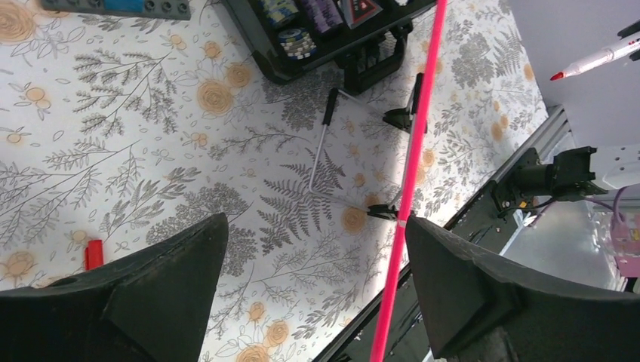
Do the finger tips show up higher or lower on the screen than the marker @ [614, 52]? lower
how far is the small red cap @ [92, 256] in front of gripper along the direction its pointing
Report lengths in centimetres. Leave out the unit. 5.5
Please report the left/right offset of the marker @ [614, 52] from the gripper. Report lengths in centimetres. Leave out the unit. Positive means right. 17.7
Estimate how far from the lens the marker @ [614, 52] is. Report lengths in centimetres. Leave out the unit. 19.1
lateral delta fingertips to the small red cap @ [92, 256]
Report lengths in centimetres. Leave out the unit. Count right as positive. -20.5
